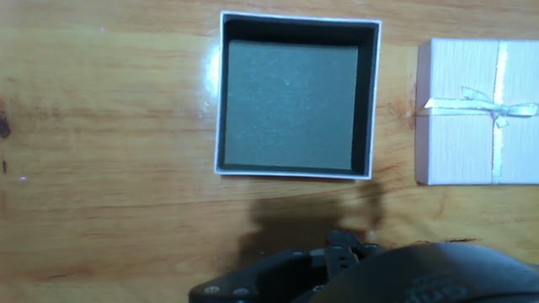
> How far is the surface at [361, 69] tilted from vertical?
1°.
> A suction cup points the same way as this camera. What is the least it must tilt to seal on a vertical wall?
86°.
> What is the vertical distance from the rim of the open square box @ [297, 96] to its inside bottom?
68 millimetres.
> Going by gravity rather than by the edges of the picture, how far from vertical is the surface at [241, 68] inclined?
89°.
